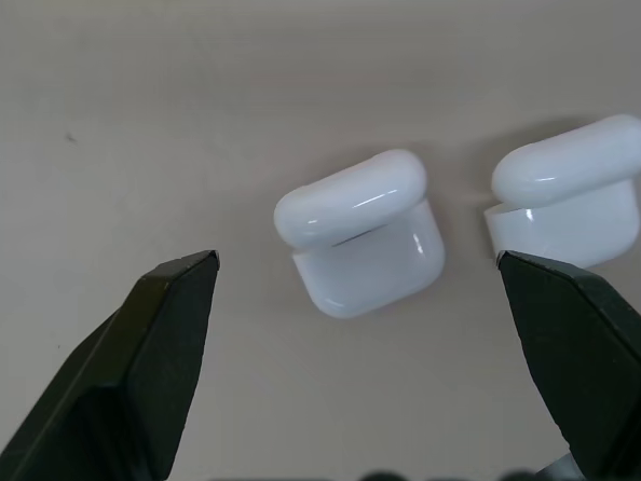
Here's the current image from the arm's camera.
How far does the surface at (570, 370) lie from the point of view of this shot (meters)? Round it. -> 0.07 m
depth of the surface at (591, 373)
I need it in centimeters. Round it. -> 7 cm
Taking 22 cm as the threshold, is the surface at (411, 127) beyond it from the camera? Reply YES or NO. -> NO
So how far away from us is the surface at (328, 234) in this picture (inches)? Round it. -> 5 in
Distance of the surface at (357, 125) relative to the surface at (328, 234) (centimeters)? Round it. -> 4 cm
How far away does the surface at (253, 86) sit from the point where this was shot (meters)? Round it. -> 0.13 m
